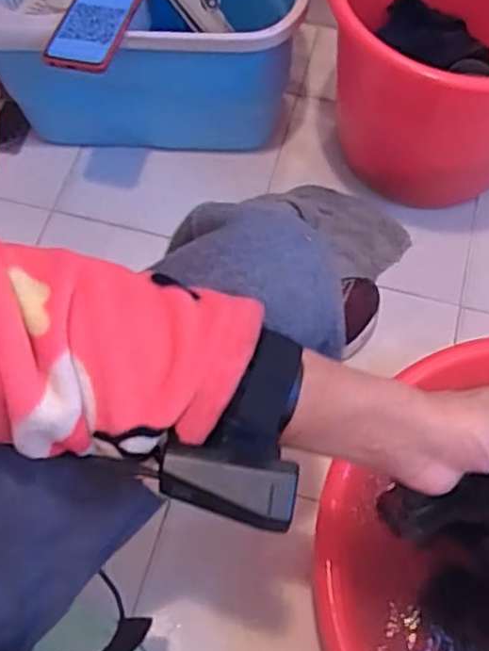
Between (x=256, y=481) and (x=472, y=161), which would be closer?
(x=256, y=481)

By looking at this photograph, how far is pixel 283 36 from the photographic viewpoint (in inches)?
31.06

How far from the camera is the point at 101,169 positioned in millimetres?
1080

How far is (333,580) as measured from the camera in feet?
2.129

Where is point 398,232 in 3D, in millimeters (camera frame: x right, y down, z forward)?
(226, -139, 961)

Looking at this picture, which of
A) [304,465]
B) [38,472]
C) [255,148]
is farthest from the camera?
[255,148]

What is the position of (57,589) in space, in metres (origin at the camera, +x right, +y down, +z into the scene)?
(-0.131, 0.183, 0.469)

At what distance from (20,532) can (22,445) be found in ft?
0.394

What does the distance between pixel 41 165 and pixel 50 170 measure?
0.016 meters

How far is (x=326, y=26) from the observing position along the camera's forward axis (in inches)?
45.03

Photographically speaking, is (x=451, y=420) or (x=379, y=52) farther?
(x=379, y=52)

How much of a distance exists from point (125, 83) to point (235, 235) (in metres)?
0.565

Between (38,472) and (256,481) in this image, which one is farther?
(38,472)

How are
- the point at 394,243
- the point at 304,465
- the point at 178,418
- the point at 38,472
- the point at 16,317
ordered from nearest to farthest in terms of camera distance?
the point at 16,317
the point at 178,418
the point at 38,472
the point at 304,465
the point at 394,243

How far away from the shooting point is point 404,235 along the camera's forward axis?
0.961 meters

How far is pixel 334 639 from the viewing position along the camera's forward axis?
632 millimetres

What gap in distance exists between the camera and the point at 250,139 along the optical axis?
3.350 feet

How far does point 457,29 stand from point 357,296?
1.477 feet

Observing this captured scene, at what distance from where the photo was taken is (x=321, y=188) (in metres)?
1.003

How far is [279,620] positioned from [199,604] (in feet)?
0.309

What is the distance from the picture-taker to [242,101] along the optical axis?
0.908 m

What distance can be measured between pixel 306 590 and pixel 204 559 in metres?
0.124

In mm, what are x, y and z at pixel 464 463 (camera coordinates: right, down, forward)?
(117, 72, 352)
